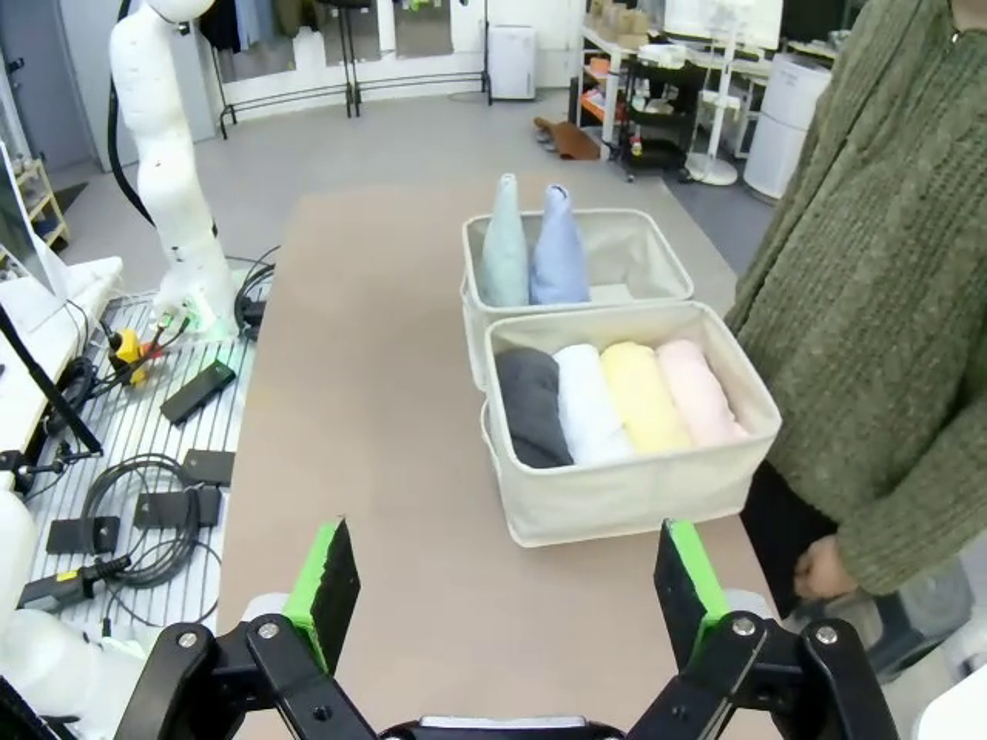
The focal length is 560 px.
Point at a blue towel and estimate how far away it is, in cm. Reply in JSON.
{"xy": [501, 281], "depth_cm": 73.1}
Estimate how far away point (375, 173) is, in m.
3.084
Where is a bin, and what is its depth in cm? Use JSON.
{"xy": [577, 501], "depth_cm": 52.6}
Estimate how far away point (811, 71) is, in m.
2.286
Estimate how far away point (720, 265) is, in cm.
243.9
